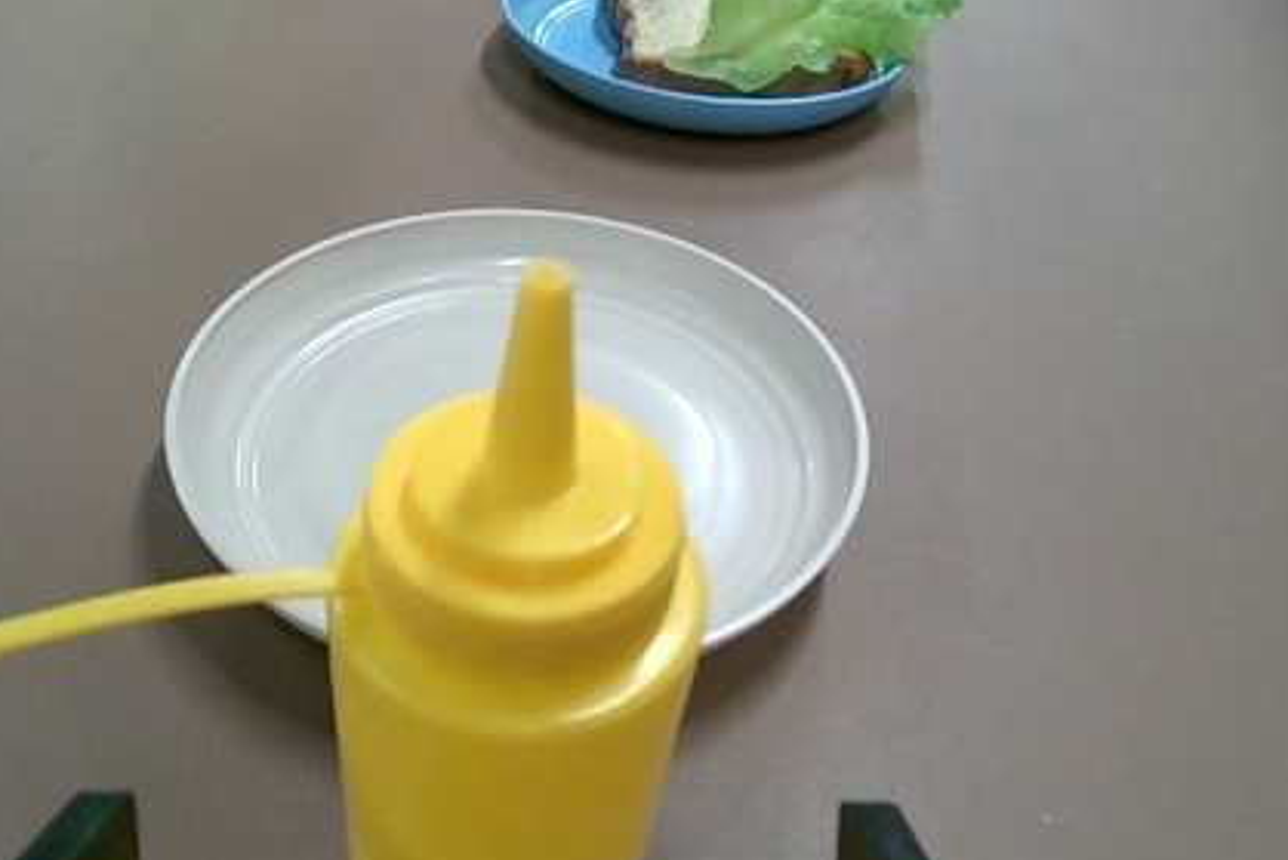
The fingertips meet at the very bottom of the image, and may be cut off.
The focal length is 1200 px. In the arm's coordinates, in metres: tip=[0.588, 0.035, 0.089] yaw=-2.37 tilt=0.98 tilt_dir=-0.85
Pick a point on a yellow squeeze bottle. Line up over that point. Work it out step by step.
Yellow squeeze bottle: pixel (513, 713)
Where the gripper would land: (499, 827)
Offset right in the image ≈ 0.001 m
Offset up in the image ≈ -0.009 m, after correcting for the viewing angle (in raw pixels, the point is above the landing spot)
Image right, in the arm's axes = (cos(yaw), sin(yaw)) = (cos(-2.37), sin(-2.37)) = (-0.717, -0.697)
Image up, in the arm's axes = (-sin(yaw), cos(yaw)) = (0.697, -0.717)
Move = offset right × image right + offset up × image up = 0.001 × (-0.717, -0.697) + (-0.009) × (0.697, -0.717) = (-0.007, 0.006) m
Goal = tip + move = (0.588, 0.035) + (-0.007, 0.006) = (0.581, 0.041) m
Distance to move = √((-0.007)² + 0.006²) = 0.009 m
Lined up already (within 0.02 m)? 0.009 < 0.02, so yes
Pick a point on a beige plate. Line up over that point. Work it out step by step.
Beige plate: pixel (771, 420)
Where the gripper would land: (499, 827)
Offset right in the image ≈ 0.078 m
Offset up in the image ≈ 0.184 m
Image right, in the arm's axes = (cos(yaw), sin(yaw)) = (cos(-2.37), sin(-2.37)) = (-0.717, -0.697)
Image up, in the arm's axes = (-sin(yaw), cos(yaw)) = (0.697, -0.717)
Move = offset right × image right + offset up × image up = 0.078 × (-0.717, -0.697) + 0.184 × (0.697, -0.717) = (0.072, -0.186) m
Goal = tip + move = (0.588, 0.035) + (0.072, -0.186) = (0.660, -0.151) m
Distance to move = √(0.072² + (-0.186)²) = 0.199 m
Lined up already (within 0.02 m)? 0.199 ≥ 0.02, so no
